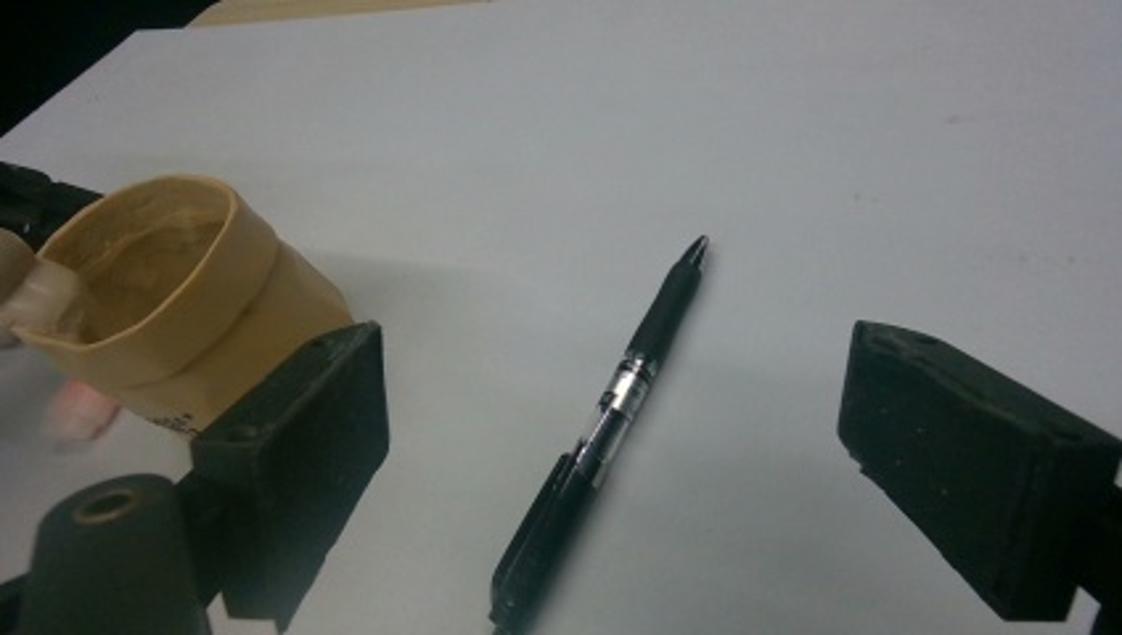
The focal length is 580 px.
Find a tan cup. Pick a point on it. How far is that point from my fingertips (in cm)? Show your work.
Where the fingertips would meet: at (605, 349), depth ≈ 11.2 cm
Tan cup: at (213, 300), depth ≈ 15.6 cm
Forward = object depth − fingertip depth = 15.6 − 11.2 = 4.4 cm
Right of the fingertips ≈ -10.3 cm
Down from the fingertips ≈ -1.1 cm
Total distance = √(forward² + right² + down²) = √(4.4² + (-10.3)² + (-1.1)²) = 11.3 cm
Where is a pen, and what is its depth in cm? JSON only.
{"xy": [562, 501], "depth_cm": 15.7}
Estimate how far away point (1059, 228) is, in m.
0.173
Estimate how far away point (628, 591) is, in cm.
14.7
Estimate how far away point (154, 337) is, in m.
0.148
